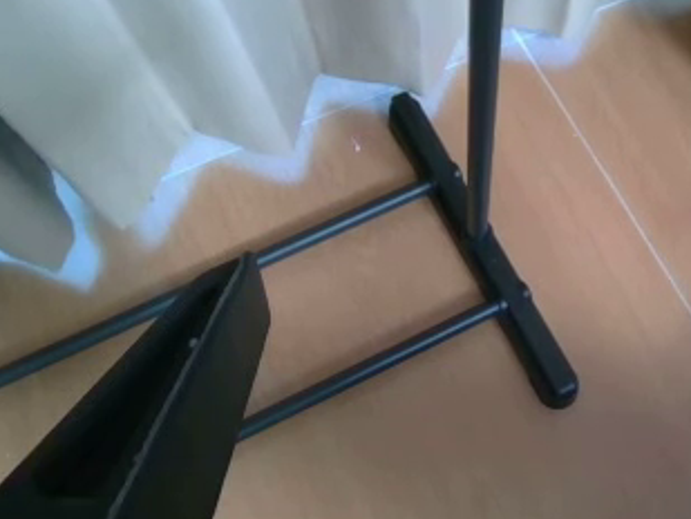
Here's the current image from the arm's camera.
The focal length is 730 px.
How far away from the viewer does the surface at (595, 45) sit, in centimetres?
91.6 centimetres

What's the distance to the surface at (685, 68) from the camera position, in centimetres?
88.5 centimetres

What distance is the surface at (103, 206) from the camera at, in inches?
31.6 inches

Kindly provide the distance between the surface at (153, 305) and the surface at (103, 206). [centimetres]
11.3 centimetres

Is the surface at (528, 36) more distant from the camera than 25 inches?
yep

